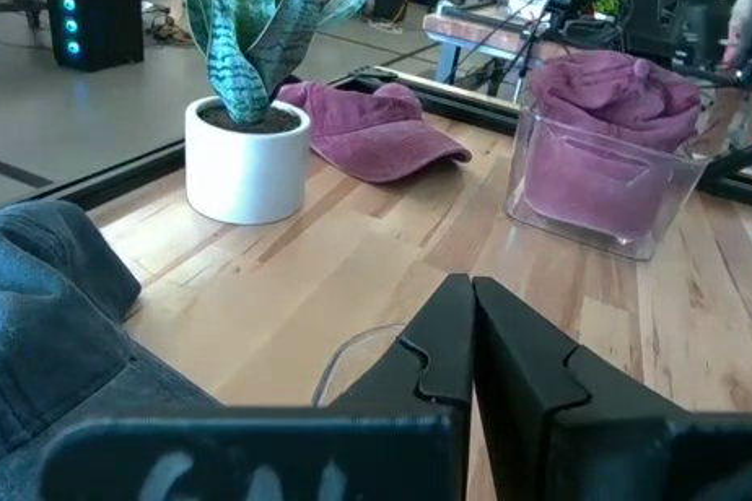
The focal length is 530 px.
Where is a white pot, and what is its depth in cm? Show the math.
Position in the image: (246, 160)
Edge pixels: (184, 158), (308, 164)
Size in pixels = √((308 − 184)² + (164 − 158)²) = 124 px
Actual size ≈ 9.4 cm
Distance = focal length × actual size ÷ size in pixels = 530 × 9.4 ÷ 124 = 40.2 cm
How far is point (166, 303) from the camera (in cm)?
32.7
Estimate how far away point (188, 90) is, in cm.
326.9
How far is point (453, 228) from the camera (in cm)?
48.3
